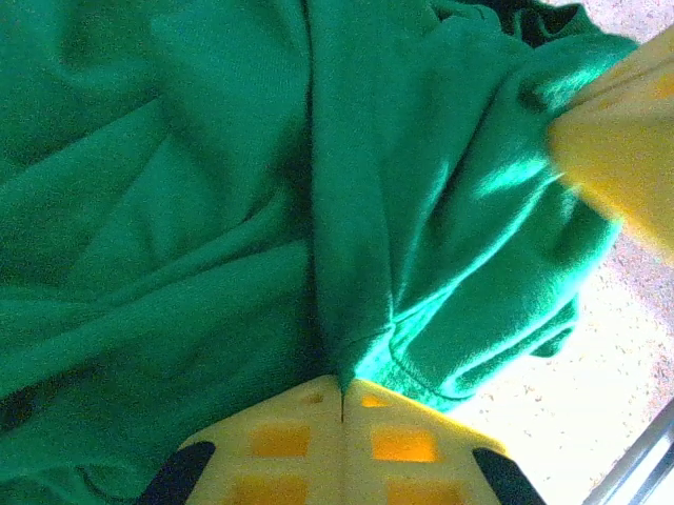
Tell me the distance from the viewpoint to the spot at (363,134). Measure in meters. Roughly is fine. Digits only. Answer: 0.10
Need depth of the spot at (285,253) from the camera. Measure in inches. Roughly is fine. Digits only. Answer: 4
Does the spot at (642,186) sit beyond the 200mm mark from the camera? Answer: no
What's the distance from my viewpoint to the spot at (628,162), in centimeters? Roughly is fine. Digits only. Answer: 8
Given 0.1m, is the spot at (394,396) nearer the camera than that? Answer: yes
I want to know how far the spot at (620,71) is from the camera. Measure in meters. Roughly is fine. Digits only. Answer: 0.09
